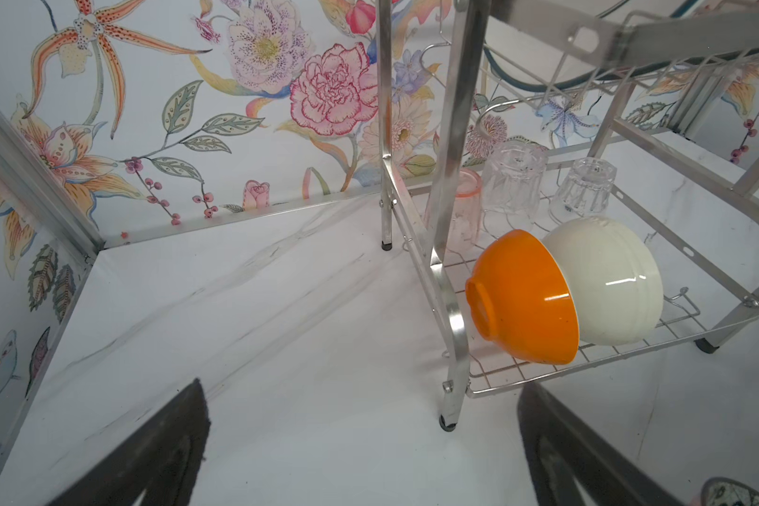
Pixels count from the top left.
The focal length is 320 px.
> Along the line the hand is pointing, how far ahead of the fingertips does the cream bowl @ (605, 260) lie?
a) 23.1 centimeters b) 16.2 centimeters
b
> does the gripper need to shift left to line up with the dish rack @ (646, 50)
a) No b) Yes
a
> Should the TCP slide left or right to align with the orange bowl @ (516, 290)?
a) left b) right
b
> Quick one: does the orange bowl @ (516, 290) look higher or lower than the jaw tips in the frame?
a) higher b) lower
a
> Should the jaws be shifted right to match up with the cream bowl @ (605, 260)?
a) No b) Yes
b
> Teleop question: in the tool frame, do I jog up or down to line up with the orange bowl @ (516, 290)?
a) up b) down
b
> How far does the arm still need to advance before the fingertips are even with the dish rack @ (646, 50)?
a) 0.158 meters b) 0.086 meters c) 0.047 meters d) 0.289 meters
c
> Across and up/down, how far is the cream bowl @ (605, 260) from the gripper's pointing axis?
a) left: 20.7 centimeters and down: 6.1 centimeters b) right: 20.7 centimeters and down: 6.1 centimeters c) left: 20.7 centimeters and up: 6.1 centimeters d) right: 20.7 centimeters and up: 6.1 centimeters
b
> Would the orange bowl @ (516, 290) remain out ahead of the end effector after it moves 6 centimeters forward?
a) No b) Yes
b
